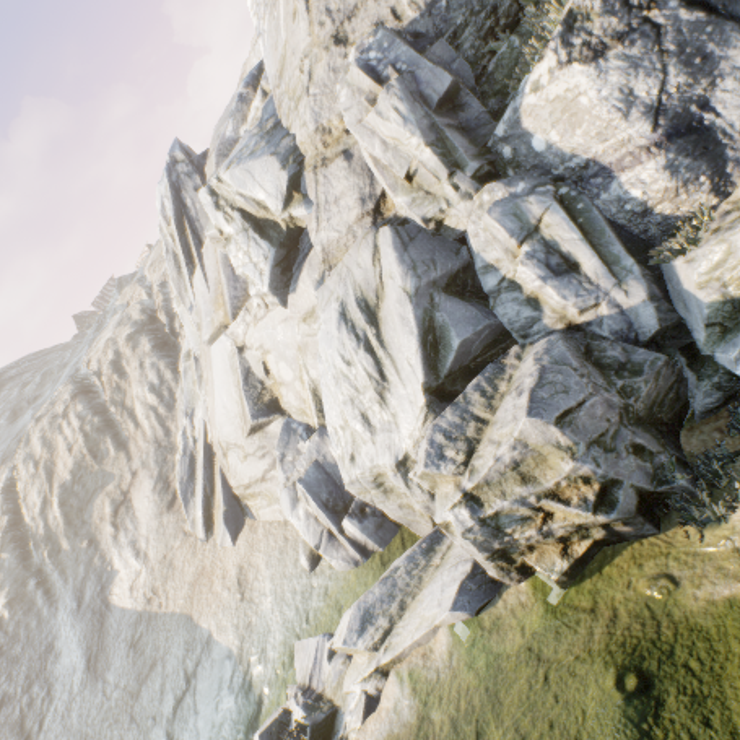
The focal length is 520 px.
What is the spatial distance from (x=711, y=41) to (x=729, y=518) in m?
6.39

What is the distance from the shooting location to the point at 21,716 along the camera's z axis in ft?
72.9

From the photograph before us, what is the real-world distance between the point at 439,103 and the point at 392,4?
337cm

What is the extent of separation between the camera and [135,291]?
46146 mm

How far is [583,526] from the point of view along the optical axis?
7.53 metres

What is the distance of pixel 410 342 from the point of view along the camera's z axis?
10324 mm

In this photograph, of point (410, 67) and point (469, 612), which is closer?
point (469, 612)

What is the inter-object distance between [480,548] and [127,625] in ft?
67.1

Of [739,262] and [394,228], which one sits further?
[394,228]

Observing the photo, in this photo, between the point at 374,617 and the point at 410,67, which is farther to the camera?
the point at 374,617

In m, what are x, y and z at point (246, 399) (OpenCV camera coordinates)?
(-4.55, 1.07, 18.45)

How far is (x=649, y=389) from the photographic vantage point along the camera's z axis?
7.83 m

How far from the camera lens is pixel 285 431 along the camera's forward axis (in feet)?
54.2

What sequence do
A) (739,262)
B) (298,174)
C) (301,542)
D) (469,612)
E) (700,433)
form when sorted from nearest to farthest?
(739,262), (700,433), (469,612), (298,174), (301,542)

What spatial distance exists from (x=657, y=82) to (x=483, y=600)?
8.49m

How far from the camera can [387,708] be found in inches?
380

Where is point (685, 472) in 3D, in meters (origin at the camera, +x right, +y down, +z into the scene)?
(4.15, 1.37, 7.49)

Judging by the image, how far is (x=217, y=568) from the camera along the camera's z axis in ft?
64.5

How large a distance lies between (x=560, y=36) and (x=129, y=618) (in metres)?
25.4

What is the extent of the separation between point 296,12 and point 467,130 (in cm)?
705

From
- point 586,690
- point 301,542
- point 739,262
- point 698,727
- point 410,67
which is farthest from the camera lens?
point 301,542

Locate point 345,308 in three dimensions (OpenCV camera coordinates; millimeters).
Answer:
(-666, -1509, 12744)

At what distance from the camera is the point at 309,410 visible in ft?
52.3
